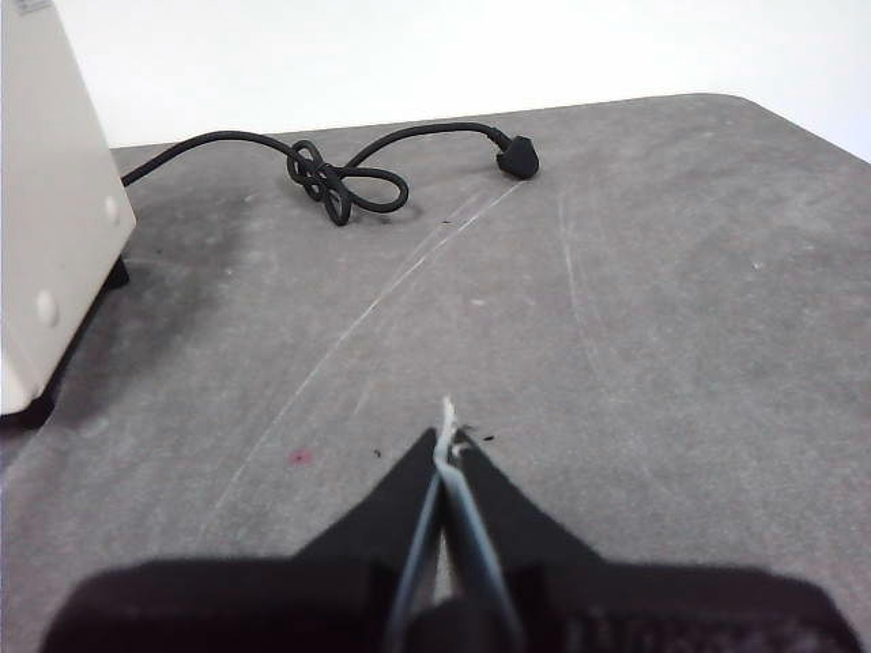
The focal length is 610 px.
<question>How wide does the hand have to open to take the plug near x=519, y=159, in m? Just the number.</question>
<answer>0.034</answer>
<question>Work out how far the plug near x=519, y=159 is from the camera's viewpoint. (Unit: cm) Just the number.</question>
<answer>52.9</answer>
